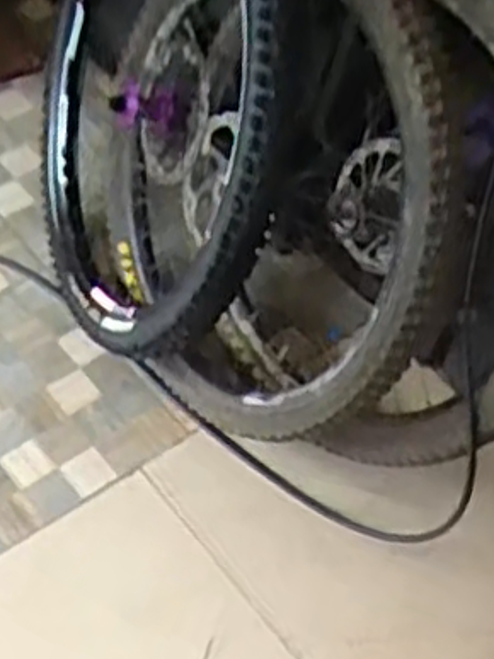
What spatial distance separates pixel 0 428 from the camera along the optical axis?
4.929ft

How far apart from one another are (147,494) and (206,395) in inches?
6.75

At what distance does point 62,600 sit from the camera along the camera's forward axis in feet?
4.416

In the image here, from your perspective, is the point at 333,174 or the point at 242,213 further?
the point at 333,174

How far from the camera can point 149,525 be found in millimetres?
1426

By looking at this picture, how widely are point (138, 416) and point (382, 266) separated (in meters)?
0.417

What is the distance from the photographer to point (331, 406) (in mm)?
1251

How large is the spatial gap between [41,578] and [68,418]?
10.76 inches

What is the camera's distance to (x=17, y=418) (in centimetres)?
151.0

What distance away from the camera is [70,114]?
176.7 centimetres

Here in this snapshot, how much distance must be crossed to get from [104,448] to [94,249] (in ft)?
1.154

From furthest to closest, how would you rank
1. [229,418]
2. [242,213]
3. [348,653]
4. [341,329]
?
1. [341,329]
2. [229,418]
3. [348,653]
4. [242,213]

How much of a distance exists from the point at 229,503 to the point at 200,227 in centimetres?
39.7

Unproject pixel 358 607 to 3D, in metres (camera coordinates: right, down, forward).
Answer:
(0.153, 0.377, 1.374)

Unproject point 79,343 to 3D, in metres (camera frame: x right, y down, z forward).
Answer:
(-0.267, 0.021, 1.616)

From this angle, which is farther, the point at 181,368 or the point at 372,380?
the point at 181,368

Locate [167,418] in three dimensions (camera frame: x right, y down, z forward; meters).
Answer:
(-0.119, 0.133, 1.530)

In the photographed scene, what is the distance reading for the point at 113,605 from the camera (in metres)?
1.353

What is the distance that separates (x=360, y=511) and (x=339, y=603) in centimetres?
19.2

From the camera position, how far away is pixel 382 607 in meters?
1.381

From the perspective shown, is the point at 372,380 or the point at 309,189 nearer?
the point at 372,380

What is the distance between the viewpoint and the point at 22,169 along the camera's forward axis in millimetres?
1819

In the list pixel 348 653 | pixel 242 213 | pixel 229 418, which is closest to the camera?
pixel 242 213
